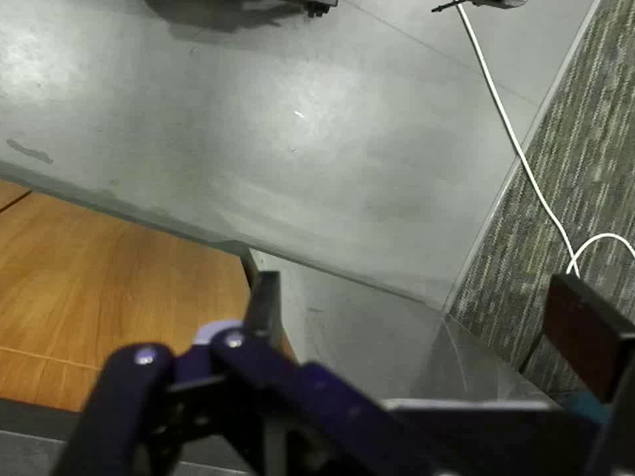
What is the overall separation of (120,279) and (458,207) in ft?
2.524

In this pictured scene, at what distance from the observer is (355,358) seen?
738 millimetres

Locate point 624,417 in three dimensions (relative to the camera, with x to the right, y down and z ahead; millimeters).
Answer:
(53, 31, 83)

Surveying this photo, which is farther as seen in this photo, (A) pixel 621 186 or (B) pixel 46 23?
(A) pixel 621 186

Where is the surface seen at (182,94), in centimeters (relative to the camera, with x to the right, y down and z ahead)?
(-26.9, -28.7, 97.2)

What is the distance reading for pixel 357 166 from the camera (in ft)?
3.541

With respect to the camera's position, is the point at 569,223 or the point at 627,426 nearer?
the point at 627,426

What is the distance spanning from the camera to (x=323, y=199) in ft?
3.558

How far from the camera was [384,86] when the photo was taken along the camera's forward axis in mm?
1046

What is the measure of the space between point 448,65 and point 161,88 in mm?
608

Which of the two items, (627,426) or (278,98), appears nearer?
(627,426)

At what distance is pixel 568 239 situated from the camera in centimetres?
119.8

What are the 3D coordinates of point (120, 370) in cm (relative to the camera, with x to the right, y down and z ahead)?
(-4.1, 2.8, 10.2)

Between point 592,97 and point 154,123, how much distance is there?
0.977 meters

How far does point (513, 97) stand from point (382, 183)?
359 millimetres

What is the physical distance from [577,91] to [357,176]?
21.40 inches

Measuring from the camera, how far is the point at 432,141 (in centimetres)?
109.8

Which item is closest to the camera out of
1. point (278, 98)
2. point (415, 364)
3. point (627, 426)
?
point (627, 426)

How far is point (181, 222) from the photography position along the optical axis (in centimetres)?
103.6

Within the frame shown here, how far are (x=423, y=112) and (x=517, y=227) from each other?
36.4 centimetres

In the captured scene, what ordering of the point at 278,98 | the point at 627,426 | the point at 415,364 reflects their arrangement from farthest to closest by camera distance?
1. the point at 278,98
2. the point at 415,364
3. the point at 627,426

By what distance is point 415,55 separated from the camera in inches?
41.01

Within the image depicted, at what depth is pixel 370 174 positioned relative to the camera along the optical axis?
1090 mm
